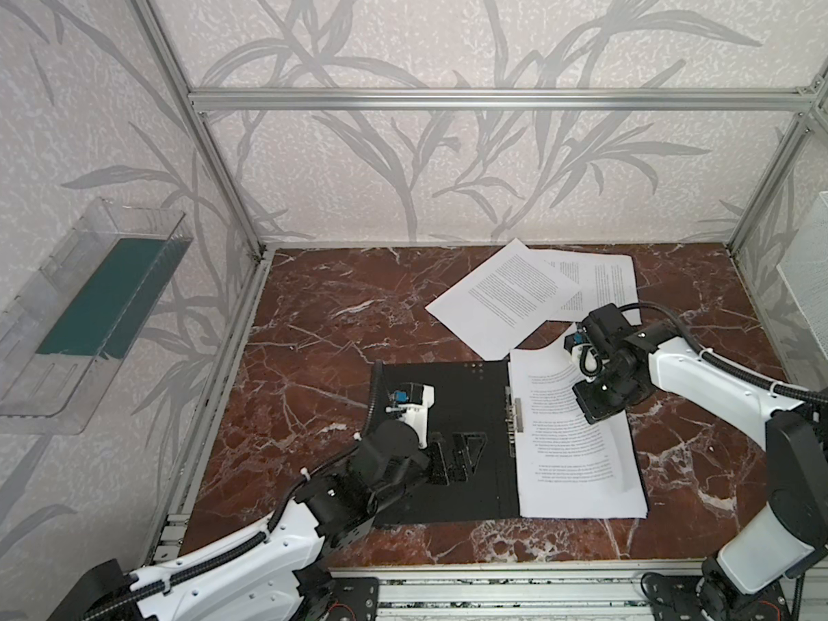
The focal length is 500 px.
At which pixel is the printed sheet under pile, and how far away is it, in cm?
(502, 304), 112.4 cm
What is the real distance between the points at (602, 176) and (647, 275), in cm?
25.6
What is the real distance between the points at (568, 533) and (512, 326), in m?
0.419
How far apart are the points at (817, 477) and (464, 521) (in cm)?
54.2
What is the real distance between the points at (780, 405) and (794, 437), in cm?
4.2
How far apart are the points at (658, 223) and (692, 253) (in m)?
0.109
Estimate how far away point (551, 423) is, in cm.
94.1
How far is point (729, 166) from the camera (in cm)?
112.2
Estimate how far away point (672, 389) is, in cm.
62.9
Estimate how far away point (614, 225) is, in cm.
125.4
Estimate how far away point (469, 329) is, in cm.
107.9
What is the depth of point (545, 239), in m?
1.273
